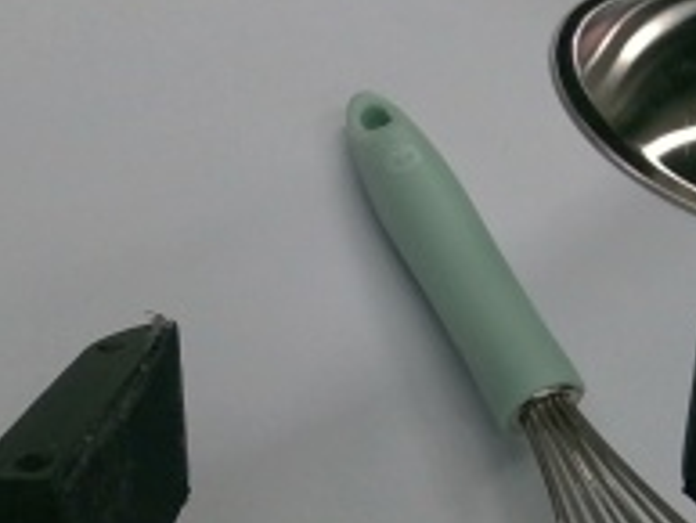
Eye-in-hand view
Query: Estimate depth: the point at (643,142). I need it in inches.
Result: The point at (643,142) sits about 10.7 in away.
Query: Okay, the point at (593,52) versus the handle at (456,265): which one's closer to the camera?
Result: Pretty sure it's the handle at (456,265).
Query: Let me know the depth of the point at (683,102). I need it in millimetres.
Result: The point at (683,102) sits about 286 mm away.
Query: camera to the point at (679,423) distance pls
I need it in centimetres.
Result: Roughly 20.6 cm from the viewpoint.
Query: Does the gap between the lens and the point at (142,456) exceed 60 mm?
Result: yes
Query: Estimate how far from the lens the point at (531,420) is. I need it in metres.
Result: It's about 0.177 m away.
